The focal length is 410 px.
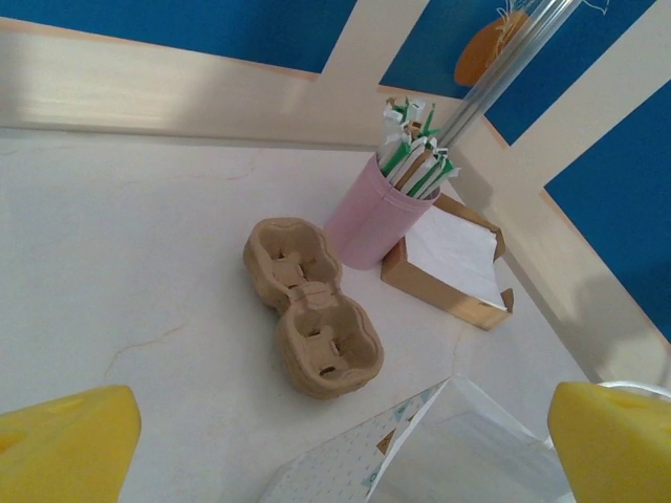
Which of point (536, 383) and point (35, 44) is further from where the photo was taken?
point (536, 383)

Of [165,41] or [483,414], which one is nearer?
[483,414]

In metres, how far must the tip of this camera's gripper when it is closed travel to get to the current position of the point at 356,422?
0.41

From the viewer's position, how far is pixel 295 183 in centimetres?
66.9

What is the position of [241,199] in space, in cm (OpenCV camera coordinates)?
(-13.6, -7.4, 59.5)

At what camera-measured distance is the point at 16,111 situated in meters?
0.50

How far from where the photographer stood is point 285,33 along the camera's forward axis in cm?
56.8

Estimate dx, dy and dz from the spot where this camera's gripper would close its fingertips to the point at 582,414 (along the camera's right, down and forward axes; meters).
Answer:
(0.048, -0.002, -0.012)

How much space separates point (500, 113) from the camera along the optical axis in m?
0.86

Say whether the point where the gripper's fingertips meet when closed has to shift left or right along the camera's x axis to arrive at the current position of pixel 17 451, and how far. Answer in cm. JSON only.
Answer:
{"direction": "left", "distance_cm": 5.2}

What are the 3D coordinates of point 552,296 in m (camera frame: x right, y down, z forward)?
(0.430, 0.090, 0.815)

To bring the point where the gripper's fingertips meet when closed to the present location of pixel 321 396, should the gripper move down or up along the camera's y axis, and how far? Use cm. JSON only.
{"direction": "down", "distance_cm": 11.3}

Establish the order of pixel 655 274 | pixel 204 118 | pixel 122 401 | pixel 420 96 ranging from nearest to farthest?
pixel 122 401 < pixel 204 118 < pixel 655 274 < pixel 420 96

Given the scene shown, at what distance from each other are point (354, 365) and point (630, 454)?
0.41 metres

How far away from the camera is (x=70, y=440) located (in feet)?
0.24

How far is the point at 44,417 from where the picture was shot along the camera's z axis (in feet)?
0.24

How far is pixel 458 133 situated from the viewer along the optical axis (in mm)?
928

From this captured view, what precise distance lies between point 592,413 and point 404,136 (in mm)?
412

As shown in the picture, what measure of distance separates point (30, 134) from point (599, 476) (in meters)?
0.63

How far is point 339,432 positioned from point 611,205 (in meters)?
0.61

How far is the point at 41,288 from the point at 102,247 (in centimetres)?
7.4

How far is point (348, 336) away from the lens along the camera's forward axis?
47.4 cm

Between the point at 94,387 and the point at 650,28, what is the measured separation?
0.91 meters

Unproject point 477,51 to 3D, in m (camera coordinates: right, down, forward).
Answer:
(0.267, -0.376, 0.772)

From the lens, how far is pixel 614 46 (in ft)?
2.26

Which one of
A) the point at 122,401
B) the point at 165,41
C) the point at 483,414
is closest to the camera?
the point at 122,401

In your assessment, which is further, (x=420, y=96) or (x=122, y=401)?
(x=420, y=96)
